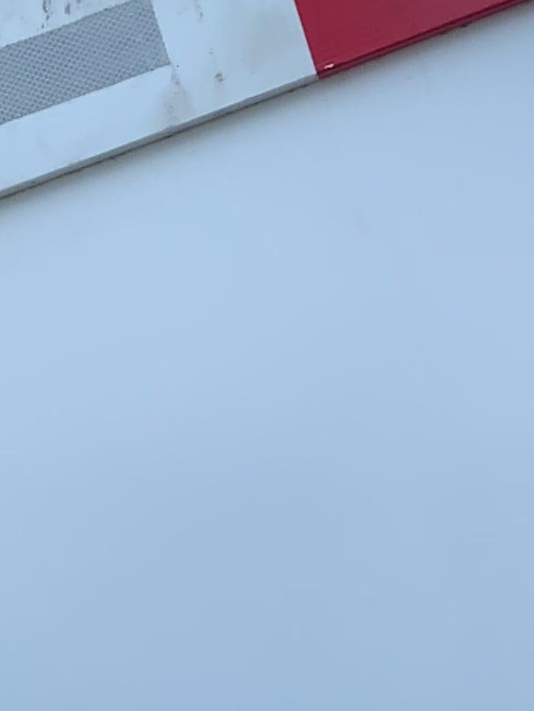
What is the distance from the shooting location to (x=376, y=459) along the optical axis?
1.02m

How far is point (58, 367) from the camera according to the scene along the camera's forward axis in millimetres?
1054

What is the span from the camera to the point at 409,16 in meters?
0.99

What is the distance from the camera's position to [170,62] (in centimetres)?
101

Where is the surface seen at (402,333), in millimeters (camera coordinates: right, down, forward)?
(97, -15, 1010)

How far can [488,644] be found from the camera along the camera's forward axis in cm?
101

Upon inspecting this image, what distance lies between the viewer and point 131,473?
41.2 inches

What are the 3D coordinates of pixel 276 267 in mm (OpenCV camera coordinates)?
(7, -64, 1023)

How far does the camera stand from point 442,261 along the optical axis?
100cm

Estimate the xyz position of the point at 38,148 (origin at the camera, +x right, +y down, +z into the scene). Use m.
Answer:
(-0.17, -0.15, 1.03)

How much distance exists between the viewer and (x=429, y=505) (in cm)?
101

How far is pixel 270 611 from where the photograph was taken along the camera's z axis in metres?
1.03
